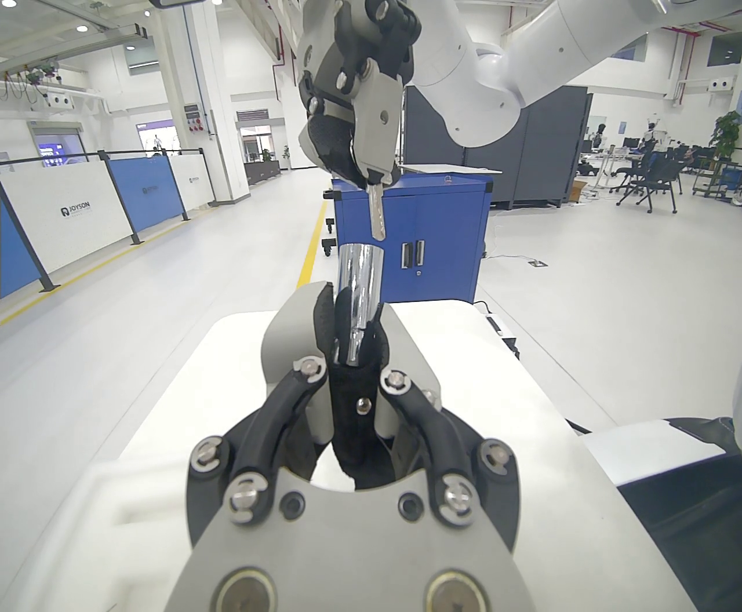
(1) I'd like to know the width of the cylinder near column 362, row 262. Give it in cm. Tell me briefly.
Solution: The cylinder near column 362, row 262 is roughly 1.7 centimetres across.
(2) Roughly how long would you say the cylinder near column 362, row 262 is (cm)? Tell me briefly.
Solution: Taking its longest dimension, the cylinder near column 362, row 262 measures about 5.0 centimetres.
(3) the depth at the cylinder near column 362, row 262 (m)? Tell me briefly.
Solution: The estimated depth of the cylinder near column 362, row 262 from the camera is 0.115 metres.
